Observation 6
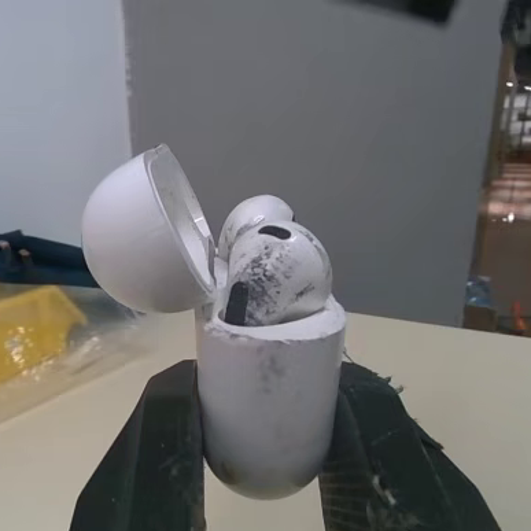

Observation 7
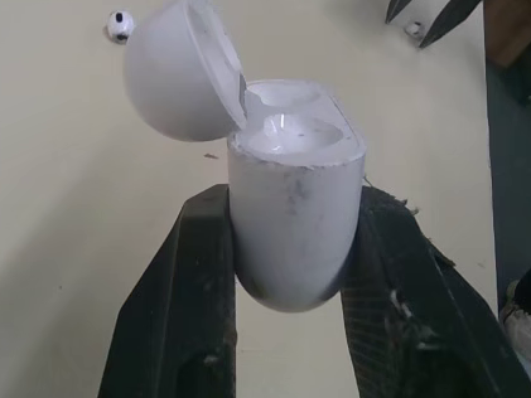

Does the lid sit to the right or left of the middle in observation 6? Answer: left
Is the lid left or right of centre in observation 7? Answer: left
